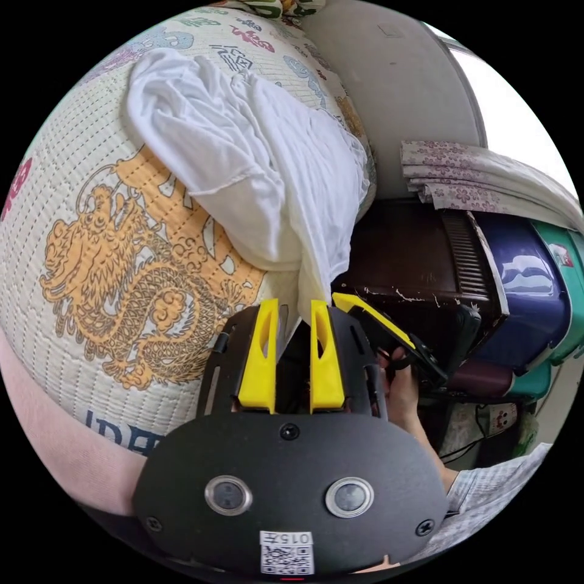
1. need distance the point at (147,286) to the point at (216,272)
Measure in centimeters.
Looks like 4.9 cm.
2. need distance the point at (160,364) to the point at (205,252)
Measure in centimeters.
Looks like 8.4 cm.
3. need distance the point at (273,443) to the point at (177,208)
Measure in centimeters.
Looks like 13.0 cm.
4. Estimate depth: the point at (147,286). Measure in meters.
Its depth is about 0.080 m.
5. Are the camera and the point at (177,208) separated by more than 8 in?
No.
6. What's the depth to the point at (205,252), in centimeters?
Maybe 10.7 cm.
